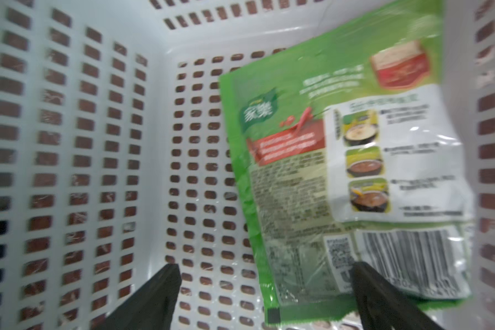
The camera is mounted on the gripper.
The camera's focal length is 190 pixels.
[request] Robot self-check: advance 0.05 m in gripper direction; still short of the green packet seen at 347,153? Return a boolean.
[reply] false
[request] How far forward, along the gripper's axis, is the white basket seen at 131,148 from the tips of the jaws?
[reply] approximately 62 mm
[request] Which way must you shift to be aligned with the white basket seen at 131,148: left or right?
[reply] left
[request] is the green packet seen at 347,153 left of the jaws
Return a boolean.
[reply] false
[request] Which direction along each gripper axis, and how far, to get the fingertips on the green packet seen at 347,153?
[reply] right 43 mm; up 49 mm; forward 26 mm
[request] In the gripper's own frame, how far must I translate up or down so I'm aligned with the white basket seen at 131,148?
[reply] up 38 mm
